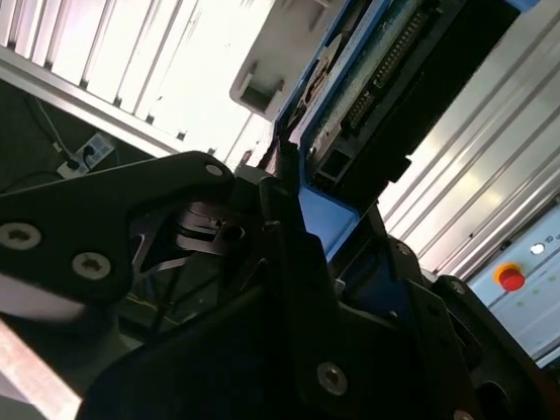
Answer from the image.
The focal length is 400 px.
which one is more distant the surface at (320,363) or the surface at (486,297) the surface at (486,297)
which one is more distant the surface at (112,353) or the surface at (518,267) the surface at (518,267)
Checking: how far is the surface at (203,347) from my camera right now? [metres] about 0.067 m
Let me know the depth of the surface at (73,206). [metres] about 0.078 m
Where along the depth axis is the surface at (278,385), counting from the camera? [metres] about 0.066 m
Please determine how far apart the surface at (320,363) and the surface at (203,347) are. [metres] about 0.020 m
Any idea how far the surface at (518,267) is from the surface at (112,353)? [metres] about 0.563 m
